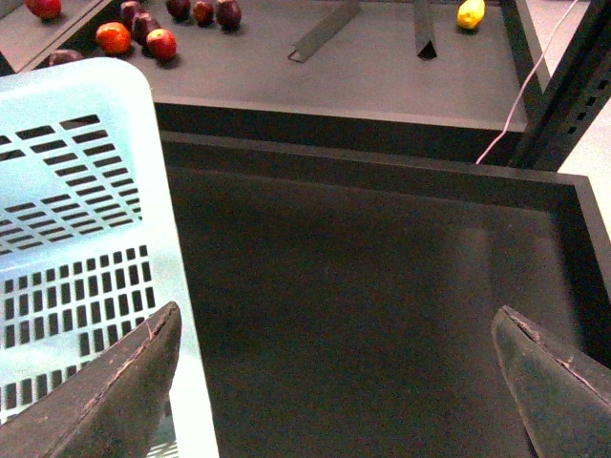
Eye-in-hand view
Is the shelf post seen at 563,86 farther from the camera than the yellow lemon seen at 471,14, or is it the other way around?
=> The yellow lemon
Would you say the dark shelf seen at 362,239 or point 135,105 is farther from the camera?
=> The dark shelf seen at 362,239
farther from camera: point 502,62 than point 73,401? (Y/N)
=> Y
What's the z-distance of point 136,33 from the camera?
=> 1044 millimetres
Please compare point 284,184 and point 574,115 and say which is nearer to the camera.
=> Point 574,115
